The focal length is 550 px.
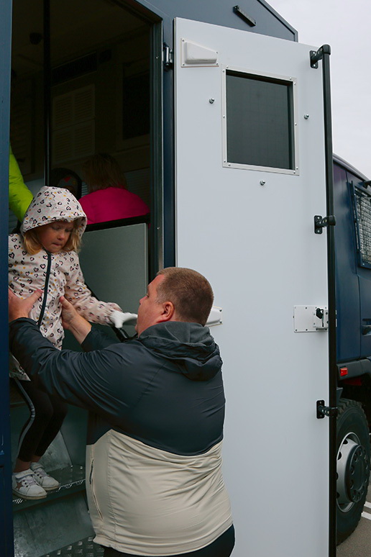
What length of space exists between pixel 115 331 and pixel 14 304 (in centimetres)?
74

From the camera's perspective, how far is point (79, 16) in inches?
151

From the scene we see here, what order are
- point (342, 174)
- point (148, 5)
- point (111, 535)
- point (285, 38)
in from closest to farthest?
1. point (111, 535)
2. point (148, 5)
3. point (285, 38)
4. point (342, 174)

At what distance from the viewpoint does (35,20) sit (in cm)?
401

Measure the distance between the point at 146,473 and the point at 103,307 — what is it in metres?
1.15

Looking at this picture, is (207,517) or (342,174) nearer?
(207,517)

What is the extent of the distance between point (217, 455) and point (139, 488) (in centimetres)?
34

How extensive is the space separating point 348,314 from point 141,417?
107 inches

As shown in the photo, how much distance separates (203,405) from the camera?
1.89 m

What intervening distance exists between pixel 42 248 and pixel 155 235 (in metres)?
0.54

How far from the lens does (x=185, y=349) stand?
1826 millimetres

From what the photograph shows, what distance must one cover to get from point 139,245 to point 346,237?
198 cm

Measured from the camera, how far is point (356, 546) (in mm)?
4169

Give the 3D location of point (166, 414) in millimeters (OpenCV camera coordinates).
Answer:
(-62, 446, 1792)

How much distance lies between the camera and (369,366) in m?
4.37

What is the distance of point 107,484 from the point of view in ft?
5.98

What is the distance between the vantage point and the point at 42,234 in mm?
2672

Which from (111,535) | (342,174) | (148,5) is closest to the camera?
(111,535)

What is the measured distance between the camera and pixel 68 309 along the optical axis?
105 inches

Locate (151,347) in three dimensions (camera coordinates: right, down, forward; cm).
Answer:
(-11, 23, 184)

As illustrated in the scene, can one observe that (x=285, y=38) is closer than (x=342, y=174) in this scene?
Yes

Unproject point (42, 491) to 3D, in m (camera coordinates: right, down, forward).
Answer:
(-0.66, 0.98, 2.53)

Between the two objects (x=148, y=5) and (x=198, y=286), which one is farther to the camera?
(x=148, y=5)
